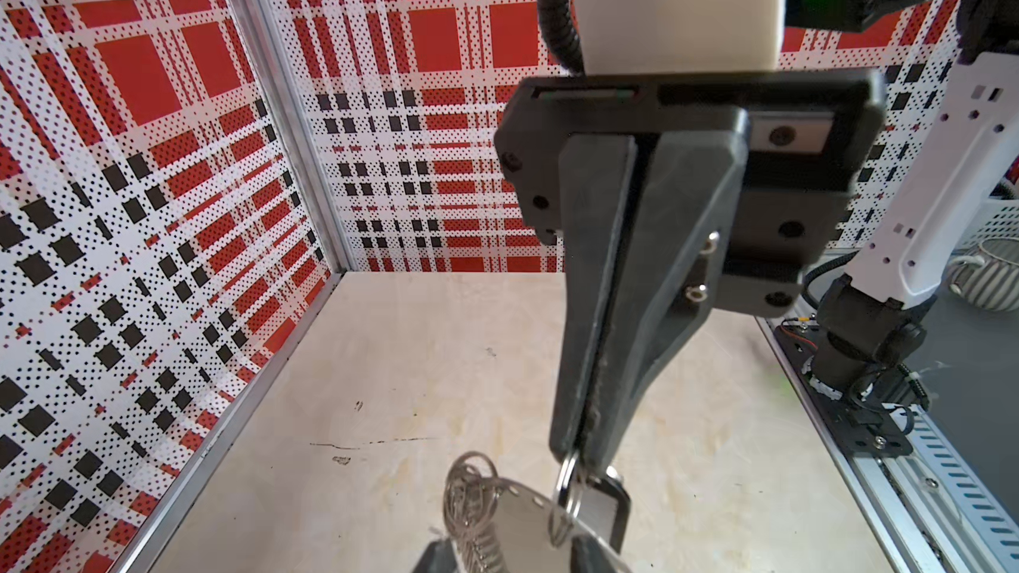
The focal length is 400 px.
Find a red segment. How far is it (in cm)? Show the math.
Position in the image: (131, 58)
Edges: (117, 86), (163, 65)
Apparent span = sqrt((163 - 117)^2 + (86 - 65)^2) = 51 px
True span: about 5.7 cm
Depth = focal length * true span / apparent span = 400 * 5.7 / 51 = 44.7 cm
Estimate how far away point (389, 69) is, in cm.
60.8
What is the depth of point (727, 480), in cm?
43.0
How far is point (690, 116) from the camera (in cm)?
10.2
